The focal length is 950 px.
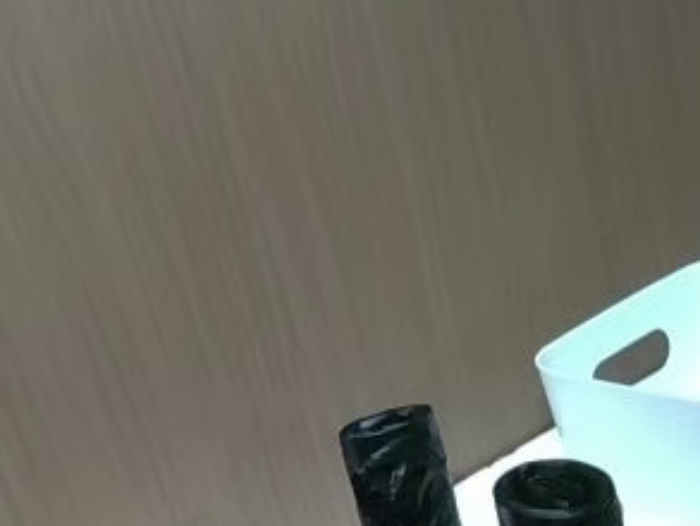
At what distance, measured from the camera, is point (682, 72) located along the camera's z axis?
777mm

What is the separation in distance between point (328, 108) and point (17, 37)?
198 millimetres

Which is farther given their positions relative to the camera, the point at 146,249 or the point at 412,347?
the point at 412,347

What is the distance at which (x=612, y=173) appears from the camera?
751 millimetres

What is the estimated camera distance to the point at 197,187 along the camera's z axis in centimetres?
57.4

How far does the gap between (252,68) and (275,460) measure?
251 millimetres

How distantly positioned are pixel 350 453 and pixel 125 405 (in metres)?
0.189

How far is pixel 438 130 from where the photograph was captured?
26.11 inches

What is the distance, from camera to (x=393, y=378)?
0.662m

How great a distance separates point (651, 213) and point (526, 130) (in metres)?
0.145

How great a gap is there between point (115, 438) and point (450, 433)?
0.256m

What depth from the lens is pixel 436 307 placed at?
2.218 ft

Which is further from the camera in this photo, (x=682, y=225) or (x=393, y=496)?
(x=682, y=225)

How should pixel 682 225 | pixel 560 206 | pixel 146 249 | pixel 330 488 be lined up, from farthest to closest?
pixel 682 225 > pixel 560 206 > pixel 330 488 > pixel 146 249

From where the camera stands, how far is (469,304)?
69.2 cm

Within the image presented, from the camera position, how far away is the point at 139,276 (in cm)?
55.8

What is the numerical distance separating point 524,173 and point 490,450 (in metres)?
0.207

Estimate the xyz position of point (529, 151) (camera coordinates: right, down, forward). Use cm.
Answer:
(12.7, -7.8, 70.7)

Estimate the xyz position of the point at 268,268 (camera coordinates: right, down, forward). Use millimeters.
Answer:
(-53, 5, 604)

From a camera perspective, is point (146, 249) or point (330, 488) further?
point (330, 488)

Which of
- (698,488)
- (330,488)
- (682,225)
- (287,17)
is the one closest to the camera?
(698,488)

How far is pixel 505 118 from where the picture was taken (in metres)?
0.692

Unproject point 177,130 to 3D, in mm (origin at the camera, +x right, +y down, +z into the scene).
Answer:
(-103, -78, 565)
